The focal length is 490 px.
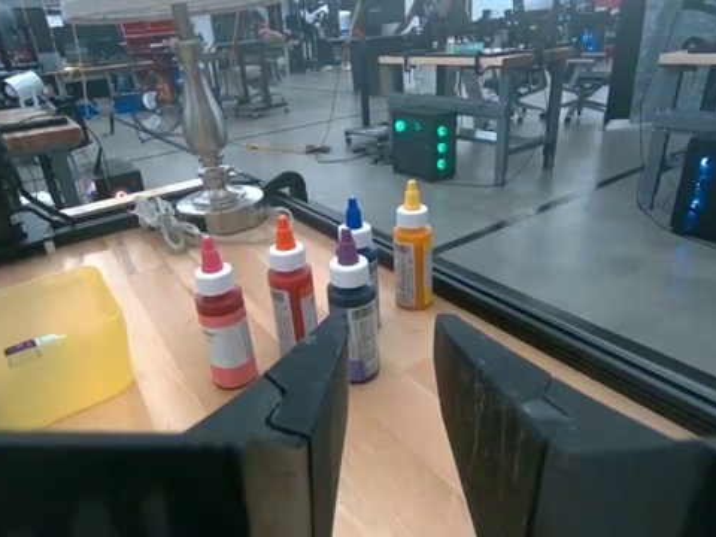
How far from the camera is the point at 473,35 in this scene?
3.914m

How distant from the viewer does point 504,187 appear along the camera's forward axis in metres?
3.880

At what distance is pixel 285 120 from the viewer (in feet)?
17.129

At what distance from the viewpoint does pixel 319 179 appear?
4.263 metres

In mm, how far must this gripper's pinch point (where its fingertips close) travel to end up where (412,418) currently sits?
245

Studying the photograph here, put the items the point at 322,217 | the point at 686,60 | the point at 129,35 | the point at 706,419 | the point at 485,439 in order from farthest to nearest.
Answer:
1. the point at 129,35
2. the point at 686,60
3. the point at 322,217
4. the point at 706,419
5. the point at 485,439

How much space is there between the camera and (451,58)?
350.5cm

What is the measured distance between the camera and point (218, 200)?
68.7cm

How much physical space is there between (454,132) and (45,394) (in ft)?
12.898

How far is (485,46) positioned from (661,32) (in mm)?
1597

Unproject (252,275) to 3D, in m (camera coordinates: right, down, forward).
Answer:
(-0.121, 0.008, 0.546)

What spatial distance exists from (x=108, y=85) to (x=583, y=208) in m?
4.144

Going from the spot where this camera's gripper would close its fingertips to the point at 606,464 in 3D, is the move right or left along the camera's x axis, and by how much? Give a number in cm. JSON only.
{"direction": "right", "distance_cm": 1.9}

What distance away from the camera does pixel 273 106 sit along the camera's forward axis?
5155 mm

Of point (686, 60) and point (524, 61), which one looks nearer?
point (686, 60)

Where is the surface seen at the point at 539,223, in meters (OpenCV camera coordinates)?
(1.192, -0.301, 3.218)

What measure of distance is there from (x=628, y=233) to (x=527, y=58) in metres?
1.485

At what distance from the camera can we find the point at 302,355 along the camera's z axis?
0.285ft

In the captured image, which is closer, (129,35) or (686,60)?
(686,60)

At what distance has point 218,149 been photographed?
0.671 meters

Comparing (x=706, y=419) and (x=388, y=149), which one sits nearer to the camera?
(x=706, y=419)

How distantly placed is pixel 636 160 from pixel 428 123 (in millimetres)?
1943

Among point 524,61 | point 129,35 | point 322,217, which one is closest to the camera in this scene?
point 322,217

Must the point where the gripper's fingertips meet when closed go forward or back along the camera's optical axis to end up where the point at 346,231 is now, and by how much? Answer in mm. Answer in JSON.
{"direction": "forward", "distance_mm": 228}

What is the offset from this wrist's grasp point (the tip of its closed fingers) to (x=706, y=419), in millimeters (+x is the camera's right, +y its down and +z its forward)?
(214, 77, 201)

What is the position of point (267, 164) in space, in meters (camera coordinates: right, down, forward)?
(-0.848, -0.970, 4.471)

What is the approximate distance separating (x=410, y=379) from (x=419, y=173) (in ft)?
12.967
